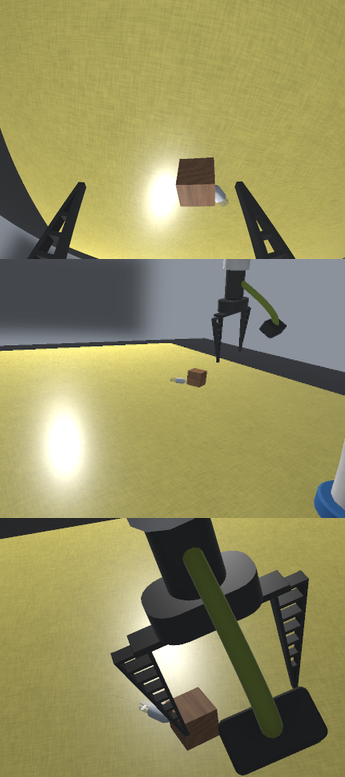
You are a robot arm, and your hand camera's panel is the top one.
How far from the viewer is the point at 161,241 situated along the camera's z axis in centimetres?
37.6

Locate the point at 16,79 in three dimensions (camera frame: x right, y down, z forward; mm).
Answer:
(-207, -65, 196)

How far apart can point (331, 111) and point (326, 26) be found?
94 mm

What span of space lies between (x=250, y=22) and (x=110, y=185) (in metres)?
0.28

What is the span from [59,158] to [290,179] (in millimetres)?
340

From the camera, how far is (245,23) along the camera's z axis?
140 mm

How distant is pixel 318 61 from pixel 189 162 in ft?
0.58

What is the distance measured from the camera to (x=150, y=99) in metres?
0.19

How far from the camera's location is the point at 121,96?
0.639ft

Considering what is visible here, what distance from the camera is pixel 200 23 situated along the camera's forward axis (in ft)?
0.48

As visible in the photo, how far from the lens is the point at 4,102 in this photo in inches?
8.74

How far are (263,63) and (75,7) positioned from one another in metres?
0.18

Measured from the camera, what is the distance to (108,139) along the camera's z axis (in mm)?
230

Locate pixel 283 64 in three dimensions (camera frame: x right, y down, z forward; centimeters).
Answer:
(10.3, -5.8, 15.4)

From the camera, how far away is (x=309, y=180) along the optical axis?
23.0 centimetres

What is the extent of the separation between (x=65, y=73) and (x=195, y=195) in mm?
194

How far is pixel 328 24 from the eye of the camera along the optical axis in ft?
0.40

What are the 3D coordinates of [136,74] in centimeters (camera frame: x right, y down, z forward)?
(-3.4, -5.2, 17.9)
